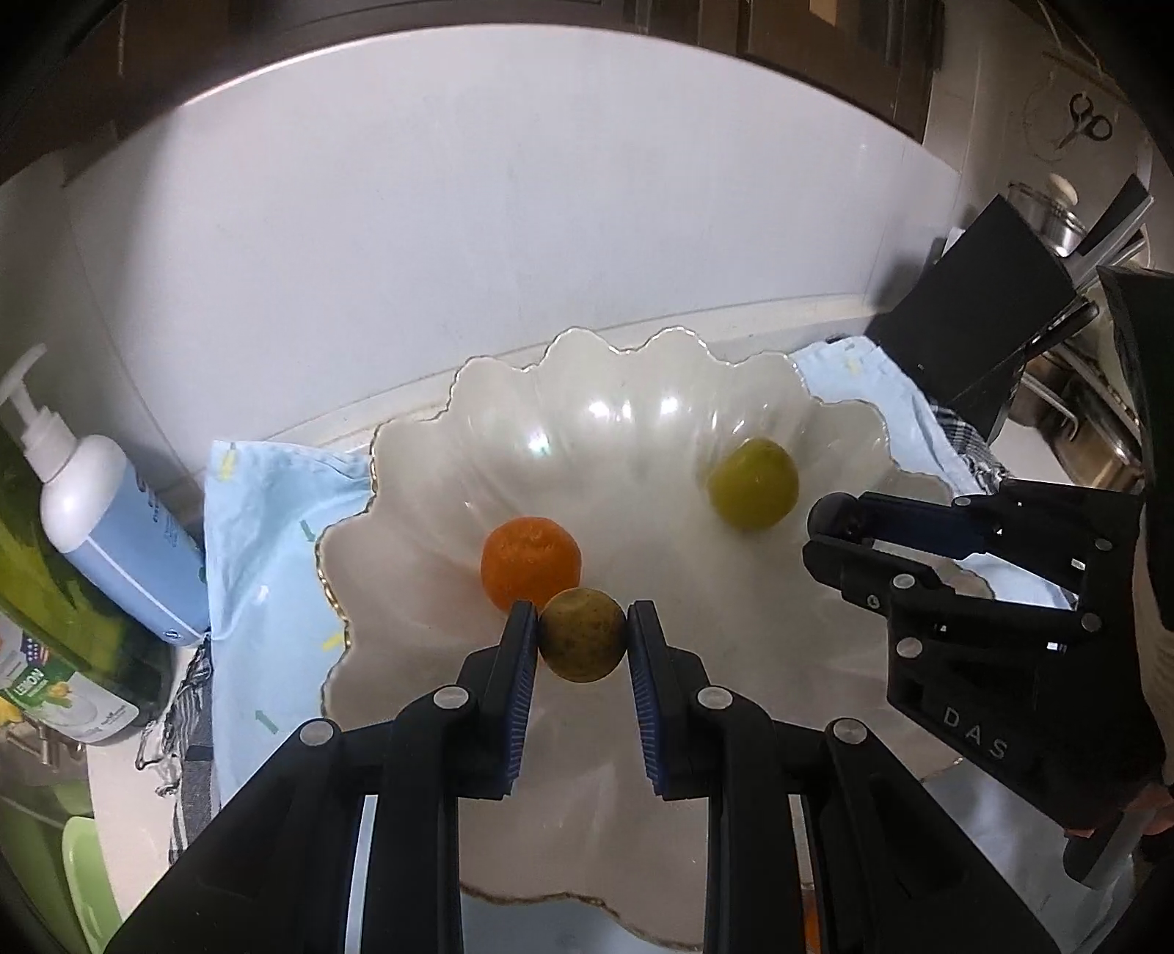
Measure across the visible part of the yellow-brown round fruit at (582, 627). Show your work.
True span ~ 2.6 cm
Endpoints: (582, 588), (582, 682)
Apparent span = 682 - 588 = 94 px
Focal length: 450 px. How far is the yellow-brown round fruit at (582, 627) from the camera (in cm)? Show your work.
Distance from the camera = focal length * true span / apparent span = 450 * 2.6 / 94 = 12.4 cm
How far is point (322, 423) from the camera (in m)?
0.216
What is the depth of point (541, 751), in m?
0.155
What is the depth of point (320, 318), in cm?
17.8
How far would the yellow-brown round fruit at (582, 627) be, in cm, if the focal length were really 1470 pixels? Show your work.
Distance from the camera = focal length * true span / apparent span = 1470 * 2.6 / 94 = 40.7 cm
